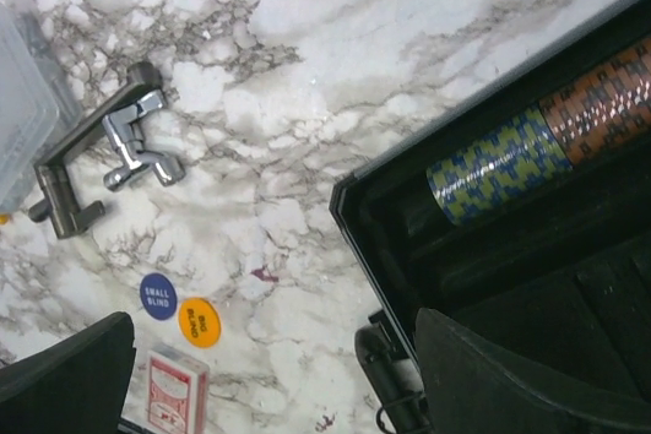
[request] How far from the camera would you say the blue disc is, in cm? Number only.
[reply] 46.9
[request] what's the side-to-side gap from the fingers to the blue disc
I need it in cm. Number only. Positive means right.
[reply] -12.5
